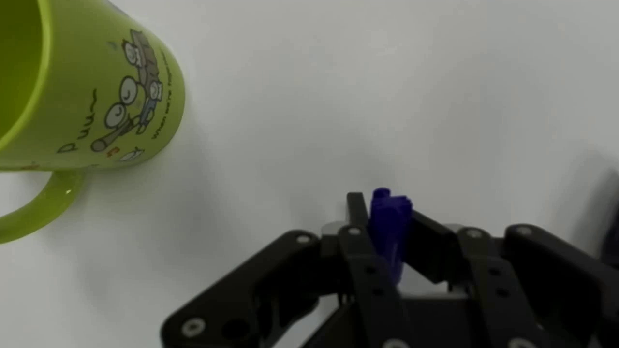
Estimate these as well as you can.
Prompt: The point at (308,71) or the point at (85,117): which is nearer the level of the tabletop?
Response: The point at (308,71).

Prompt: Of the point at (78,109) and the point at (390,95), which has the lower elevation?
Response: The point at (390,95).

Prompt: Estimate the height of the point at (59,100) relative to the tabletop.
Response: ~0.09 meters.

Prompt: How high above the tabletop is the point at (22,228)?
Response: ~0.04 meters.

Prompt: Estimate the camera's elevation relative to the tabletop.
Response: ~0.20 meters.

